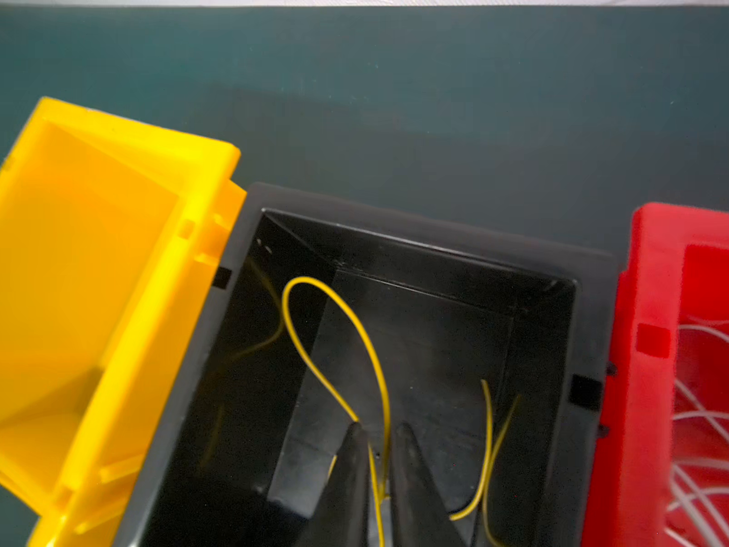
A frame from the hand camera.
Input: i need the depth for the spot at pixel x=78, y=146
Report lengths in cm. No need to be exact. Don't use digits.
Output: Sixteen centimetres.
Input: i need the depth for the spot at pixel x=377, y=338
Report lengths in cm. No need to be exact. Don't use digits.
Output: Seventeen centimetres.
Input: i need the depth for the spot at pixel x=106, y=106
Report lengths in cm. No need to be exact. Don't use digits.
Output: Twenty-eight centimetres.
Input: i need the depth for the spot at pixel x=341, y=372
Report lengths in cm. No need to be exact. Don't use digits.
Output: Sixteen centimetres.
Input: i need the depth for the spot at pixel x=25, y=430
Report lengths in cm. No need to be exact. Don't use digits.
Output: Seventeen centimetres.
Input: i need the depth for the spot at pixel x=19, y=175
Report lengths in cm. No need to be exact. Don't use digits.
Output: Fifteen centimetres.
